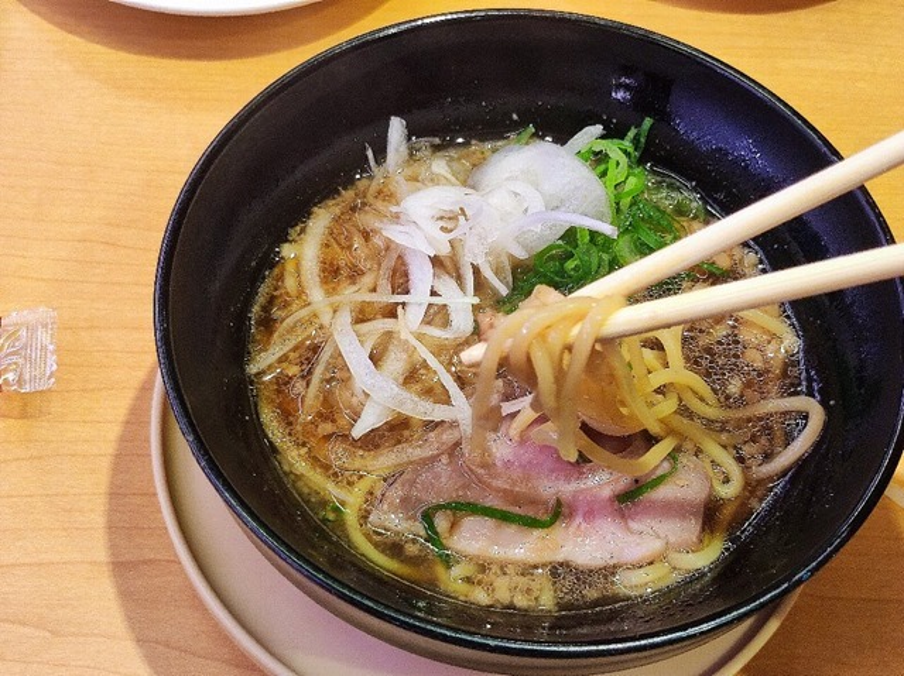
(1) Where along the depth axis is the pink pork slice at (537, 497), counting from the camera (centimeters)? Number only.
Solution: 26.9
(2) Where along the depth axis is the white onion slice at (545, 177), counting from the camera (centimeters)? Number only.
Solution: 30.3
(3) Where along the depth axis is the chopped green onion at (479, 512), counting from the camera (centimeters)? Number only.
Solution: 26.7
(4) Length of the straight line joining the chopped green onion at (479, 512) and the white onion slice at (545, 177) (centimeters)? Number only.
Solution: 8.5
